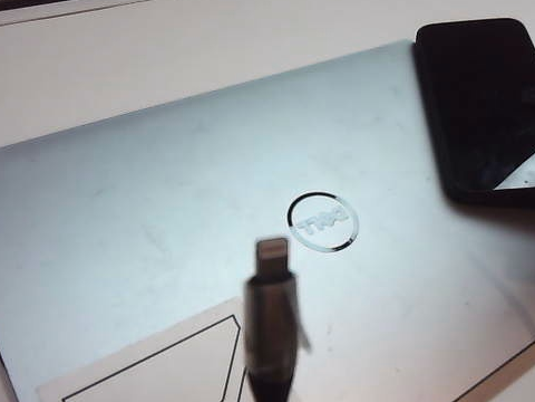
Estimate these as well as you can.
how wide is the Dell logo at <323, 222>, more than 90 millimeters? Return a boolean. false
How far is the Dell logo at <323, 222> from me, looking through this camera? 281 millimeters
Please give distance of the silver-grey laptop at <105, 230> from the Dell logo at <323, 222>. 112 millimeters
